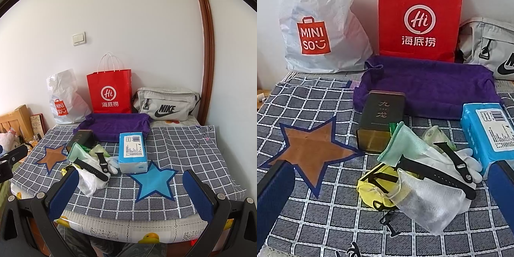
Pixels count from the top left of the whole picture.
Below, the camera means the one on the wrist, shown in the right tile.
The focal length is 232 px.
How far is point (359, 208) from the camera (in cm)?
33.2
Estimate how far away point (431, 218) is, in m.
0.316
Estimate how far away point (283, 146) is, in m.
0.421
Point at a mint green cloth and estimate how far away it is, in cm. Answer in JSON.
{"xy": [403, 145], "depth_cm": 35.1}
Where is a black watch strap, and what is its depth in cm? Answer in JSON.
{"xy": [433, 173], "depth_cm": 32.7}
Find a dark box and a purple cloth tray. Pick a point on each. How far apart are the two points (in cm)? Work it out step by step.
Dark box: pixel (381, 119), depth ≈ 41.4 cm
Purple cloth tray: pixel (430, 83), depth ≈ 62.1 cm
Offset in the image plane ≈ 14.4 cm
Depth offset = 62.1 − 41.4 = 20.7 cm
Straight-line distance = √(offset in the image plane² + depth offset²) = √(14.4² + 20.7²) = 25.2 cm
